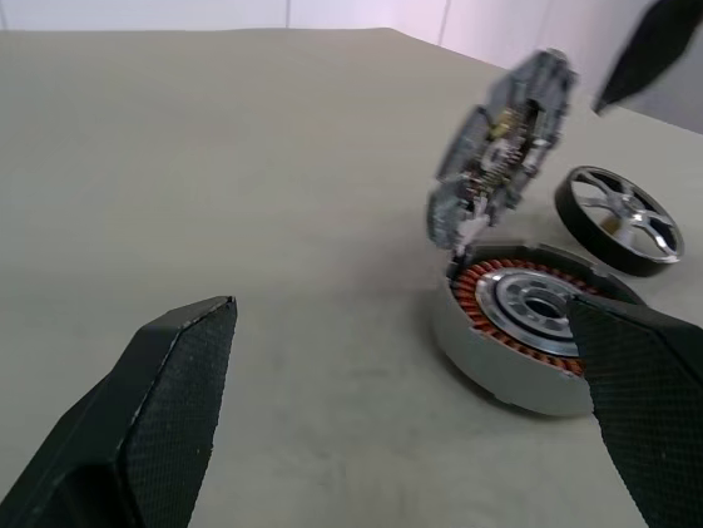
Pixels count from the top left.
**How much farther from the camera is the spoked rotor seen at x=620, y=218 than the point at x=535, y=356? I need it in millimetres. Leave out the unit.**
127

**In three-dimensional space, how far apart are the spoked rotor seen at x=620, y=218 and the point at x=397, y=365? I need it in millimetres. Leave out the unit.**
198

**How far from the camera would you say the point at x=630, y=266 is? I need it in millimetres. Leave out the unit.**
295

**Which one is closer to the lens, the point at x=134, y=363 or the point at x=533, y=264, in this image?**
point at x=134, y=363

